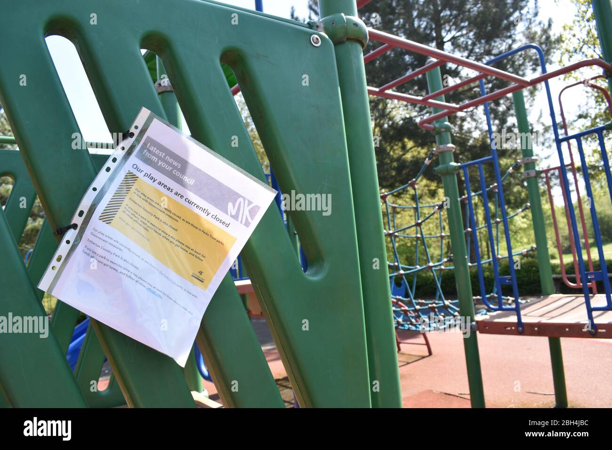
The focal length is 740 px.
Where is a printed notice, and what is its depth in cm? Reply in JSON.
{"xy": [156, 237], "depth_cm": 104.1}
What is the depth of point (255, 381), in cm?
107.4
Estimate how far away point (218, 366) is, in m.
1.057
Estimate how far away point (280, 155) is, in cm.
111.6
